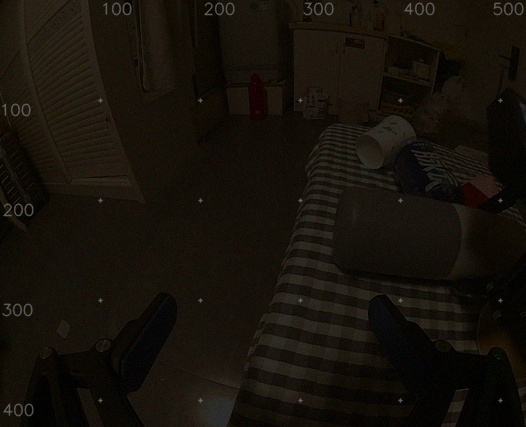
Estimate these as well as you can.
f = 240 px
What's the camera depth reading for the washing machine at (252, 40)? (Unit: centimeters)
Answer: 143.6
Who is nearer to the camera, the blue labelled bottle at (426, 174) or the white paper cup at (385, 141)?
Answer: blue labelled bottle
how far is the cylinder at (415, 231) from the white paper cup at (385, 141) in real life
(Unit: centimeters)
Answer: 17.6
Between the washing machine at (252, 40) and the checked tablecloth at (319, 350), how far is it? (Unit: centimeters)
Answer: 192.2
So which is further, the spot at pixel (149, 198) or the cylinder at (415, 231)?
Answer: spot at pixel (149, 198)
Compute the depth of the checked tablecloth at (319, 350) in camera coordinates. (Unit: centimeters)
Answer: 14.6
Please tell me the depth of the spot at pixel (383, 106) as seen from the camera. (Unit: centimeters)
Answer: 165.2
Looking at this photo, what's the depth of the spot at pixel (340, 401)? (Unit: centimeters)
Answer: 11.5
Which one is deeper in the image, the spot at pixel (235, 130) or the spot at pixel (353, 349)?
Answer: spot at pixel (235, 130)
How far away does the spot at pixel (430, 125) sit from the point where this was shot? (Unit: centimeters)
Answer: 143.9
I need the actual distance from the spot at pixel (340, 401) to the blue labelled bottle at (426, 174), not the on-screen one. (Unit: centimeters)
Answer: 22.2
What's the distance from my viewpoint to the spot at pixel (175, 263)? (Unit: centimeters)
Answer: 83.2
